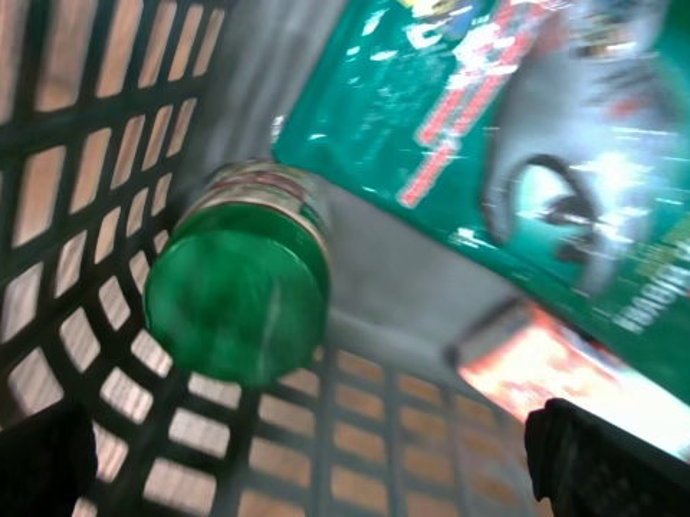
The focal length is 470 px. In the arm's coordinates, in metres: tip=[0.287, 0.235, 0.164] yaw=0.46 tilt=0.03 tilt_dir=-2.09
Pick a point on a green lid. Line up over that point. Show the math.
Green lid: pixel (237, 280)
Spot straight below the gripper: (320, 257)
Error right in the image: about -0.028 m
Error up in the image: about -0.004 m
Image right, in the arm's axes = (cos(yaw), sin(yaw)) = (cos(0.46), sin(0.46)) = (0.896, 0.444)
Image up, in the arm's axes = (-sin(yaw), cos(yaw)) = (-0.444, 0.896)
Move = error right * image right + error up * image up = -0.028 * (0.896, 0.444) + (-0.004) * (-0.444, 0.896) = (-0.023, -0.016) m
Goal = tip + move = (0.287, 0.235) + (-0.023, -0.016) = (0.264, 0.219) m
Distance to move = sqrt((-0.023)^2 + (-0.016)^2) = 0.028 m
Lined up before the move (within 0.02 m)? 0.028 >= 0.02, so no
